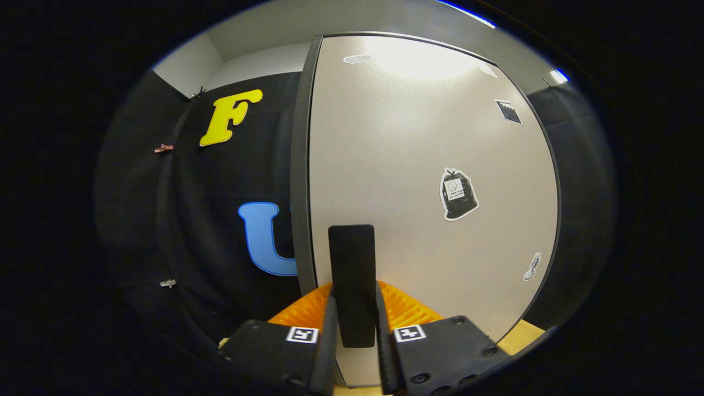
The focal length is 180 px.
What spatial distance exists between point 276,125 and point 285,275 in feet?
1.993

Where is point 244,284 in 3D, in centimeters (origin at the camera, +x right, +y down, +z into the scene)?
(-40.1, 32.4, 49.7)

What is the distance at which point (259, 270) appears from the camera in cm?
50.9

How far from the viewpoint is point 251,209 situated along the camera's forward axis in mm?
522

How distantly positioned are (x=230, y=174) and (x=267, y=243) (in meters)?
0.311

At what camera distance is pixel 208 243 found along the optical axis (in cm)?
48.1

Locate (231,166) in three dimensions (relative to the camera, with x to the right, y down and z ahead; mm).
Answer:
(-441, -159, 517)

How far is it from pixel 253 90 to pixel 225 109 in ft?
0.515

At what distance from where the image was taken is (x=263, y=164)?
53.9 cm

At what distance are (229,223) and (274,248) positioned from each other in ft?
0.644

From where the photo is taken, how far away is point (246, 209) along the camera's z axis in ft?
1.703

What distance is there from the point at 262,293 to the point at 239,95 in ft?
3.070

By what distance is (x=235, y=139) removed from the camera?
521mm

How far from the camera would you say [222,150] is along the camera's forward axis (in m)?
0.509

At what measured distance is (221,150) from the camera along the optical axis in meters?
0.509

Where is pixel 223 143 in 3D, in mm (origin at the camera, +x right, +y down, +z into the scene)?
(-507, -269, 510)

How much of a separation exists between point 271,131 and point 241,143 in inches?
5.04

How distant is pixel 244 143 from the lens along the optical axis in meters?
0.528
